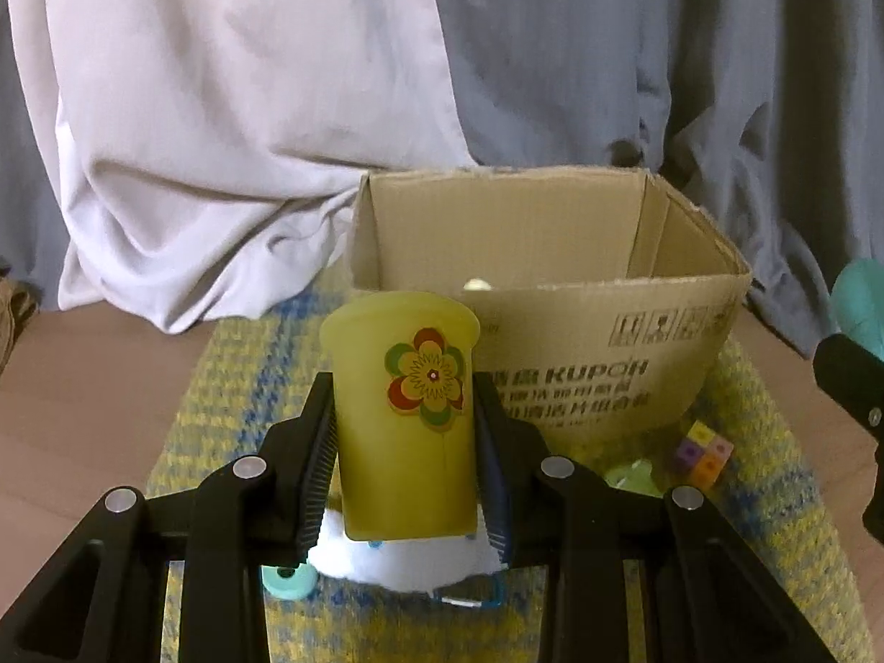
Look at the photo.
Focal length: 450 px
> gripper aperture needed for the yellow cup? Roughly is fine. Reply in plain English.
Roughly 3 cm.
